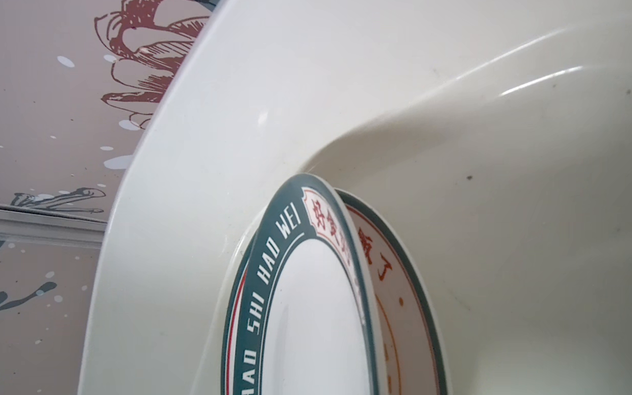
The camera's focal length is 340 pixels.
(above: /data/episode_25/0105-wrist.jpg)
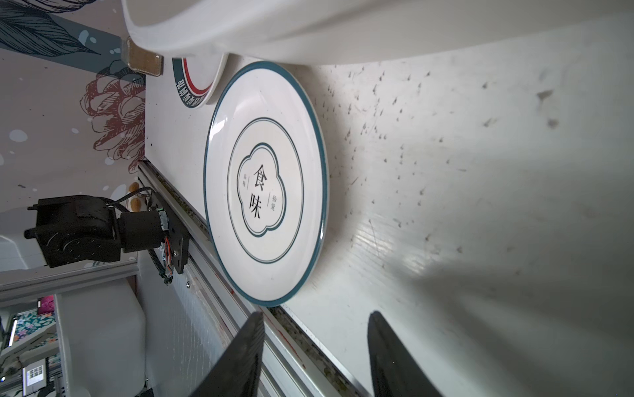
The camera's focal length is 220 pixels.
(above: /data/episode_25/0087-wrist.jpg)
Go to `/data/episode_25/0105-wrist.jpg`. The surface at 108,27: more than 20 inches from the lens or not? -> no
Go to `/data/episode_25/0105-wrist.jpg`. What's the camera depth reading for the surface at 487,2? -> 3.8 inches
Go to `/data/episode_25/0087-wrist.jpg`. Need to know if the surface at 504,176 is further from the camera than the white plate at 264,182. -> no
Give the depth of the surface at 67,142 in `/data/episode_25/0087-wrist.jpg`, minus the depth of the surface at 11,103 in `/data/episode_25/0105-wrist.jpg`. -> 4.8 inches
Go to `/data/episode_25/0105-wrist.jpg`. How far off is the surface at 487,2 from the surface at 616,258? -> 3.1 inches
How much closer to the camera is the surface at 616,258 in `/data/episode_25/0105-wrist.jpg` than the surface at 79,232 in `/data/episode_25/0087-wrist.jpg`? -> 8.5 inches
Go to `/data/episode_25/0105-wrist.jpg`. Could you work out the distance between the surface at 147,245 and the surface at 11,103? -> 10.1 inches
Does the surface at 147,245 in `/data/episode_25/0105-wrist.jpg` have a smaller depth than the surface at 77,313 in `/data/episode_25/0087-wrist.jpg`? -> yes
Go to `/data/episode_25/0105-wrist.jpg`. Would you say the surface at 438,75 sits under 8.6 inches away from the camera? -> yes
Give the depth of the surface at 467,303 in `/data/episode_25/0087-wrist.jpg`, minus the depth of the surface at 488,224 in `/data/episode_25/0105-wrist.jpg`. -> -0.9 inches
